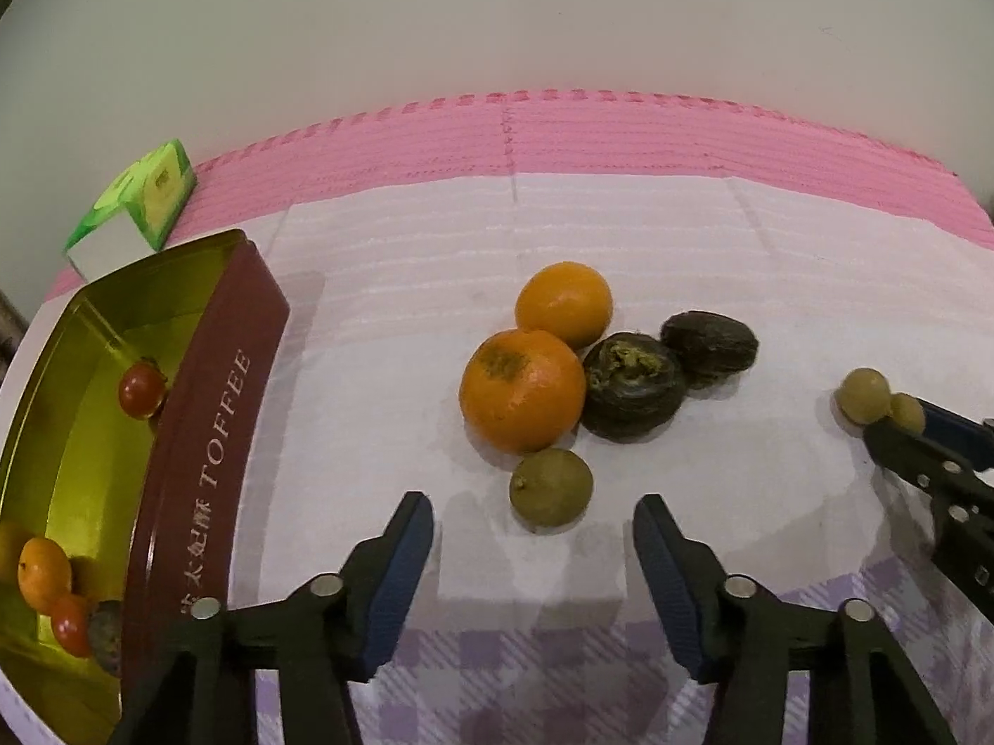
Is the width of the small olive-brown round fruit above 10 millimetres? (yes/no)
=> Yes.
Please give distance of the small olive-brown round fruit at (551, 489) from the dark red toffee tin at (207, 475). Answer in mm. Leave out the unit.
=> 125
How far is the dark red toffee tin from where the picture was taken, in mm? Leave out the unit.
=> 124
